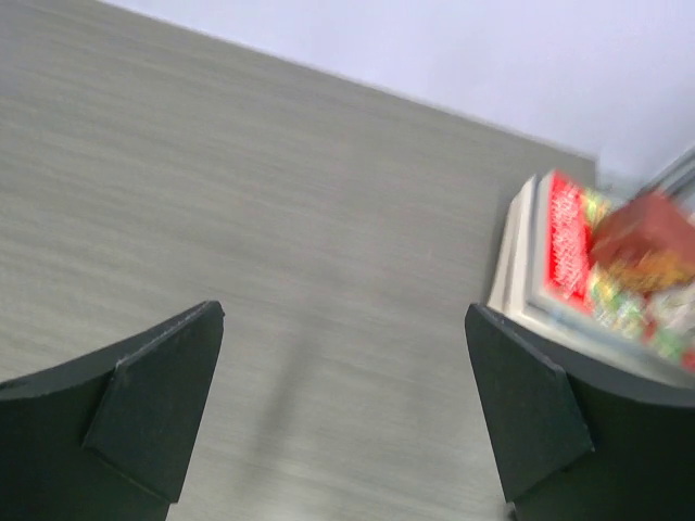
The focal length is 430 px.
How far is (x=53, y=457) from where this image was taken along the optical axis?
0.07m

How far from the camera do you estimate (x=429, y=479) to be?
1.035ft

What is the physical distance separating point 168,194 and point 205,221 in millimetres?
45

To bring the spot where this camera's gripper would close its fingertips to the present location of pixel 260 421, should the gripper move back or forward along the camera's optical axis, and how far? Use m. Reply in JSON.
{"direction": "forward", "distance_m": 0.166}

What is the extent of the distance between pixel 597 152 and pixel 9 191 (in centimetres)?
61.1

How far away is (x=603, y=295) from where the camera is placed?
0.34 metres

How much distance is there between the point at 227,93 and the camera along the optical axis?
451 mm

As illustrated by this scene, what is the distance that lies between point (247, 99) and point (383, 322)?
27.9 centimetres

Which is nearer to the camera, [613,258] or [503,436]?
[503,436]

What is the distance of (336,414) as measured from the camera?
0.33 m

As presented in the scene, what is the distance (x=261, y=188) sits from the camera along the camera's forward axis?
0.41 m

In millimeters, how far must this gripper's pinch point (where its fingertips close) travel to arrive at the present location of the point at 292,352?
204

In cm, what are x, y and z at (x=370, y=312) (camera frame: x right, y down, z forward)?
(1.9, 4.5, 36.7)

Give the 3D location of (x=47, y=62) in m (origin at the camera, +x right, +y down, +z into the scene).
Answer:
(-0.311, -0.204, 0.433)

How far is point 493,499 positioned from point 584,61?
41.1 centimetres

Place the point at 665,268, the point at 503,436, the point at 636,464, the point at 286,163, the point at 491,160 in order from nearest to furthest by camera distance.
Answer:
the point at 636,464
the point at 503,436
the point at 665,268
the point at 286,163
the point at 491,160

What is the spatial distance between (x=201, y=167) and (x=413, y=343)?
256 millimetres

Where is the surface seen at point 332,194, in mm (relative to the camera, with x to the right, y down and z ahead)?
(-16, -63, 414)

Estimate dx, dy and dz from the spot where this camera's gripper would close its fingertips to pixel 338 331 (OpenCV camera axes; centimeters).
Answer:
(-0.6, 4.2, 20.5)

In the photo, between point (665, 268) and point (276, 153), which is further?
point (276, 153)

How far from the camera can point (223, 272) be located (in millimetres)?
361

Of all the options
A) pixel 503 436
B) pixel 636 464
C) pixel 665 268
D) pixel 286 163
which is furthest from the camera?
pixel 286 163

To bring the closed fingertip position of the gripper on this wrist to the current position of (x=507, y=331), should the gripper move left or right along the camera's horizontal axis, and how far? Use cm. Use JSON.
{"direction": "right", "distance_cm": 4.4}

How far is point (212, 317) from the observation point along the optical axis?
13.9 centimetres

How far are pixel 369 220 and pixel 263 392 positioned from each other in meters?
0.18

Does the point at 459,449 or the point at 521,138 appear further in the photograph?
the point at 521,138

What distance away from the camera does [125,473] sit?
0.283ft
